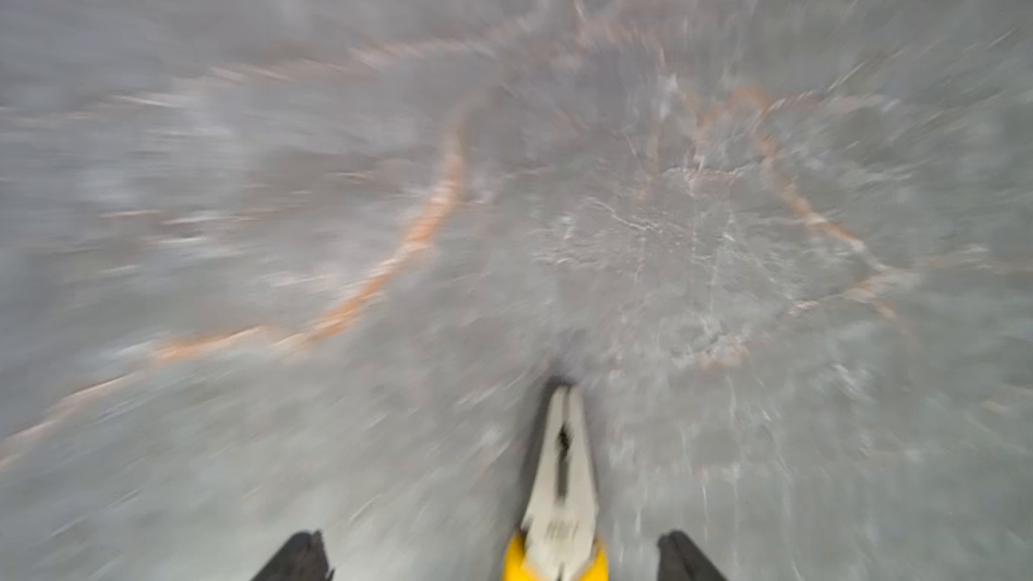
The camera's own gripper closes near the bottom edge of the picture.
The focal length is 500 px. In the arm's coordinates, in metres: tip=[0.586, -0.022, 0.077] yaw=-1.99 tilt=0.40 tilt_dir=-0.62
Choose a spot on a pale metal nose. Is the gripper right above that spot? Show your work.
Pale metal nose: pixel (558, 541)
Spot straight below the gripper: (468, 435)
Error right in the image ≈ 0.027 m
Error up in the image ≈ -0.029 m
Image right, in the arm's axes = (cos(yaw), sin(yaw)) = (cos(-1.99), sin(-1.99)) = (-0.407, -0.913)
Image up, in the arm's axes = (-sin(yaw), cos(yaw)) = (0.913, -0.407)
Move = error right × image right + error up × image up = 0.027 × (-0.407, -0.913) + (-0.029) × (0.913, -0.407) = (-0.037, -0.013) m
Goal = tip + move = (0.586, -0.022) + (-0.037, -0.013) = (0.549, -0.035) m
Length of the move = √((-0.037)² + (-0.013)²) = 0.039 m
Lined up (within 0.02 m)? 0.039 ≥ 0.02, so no
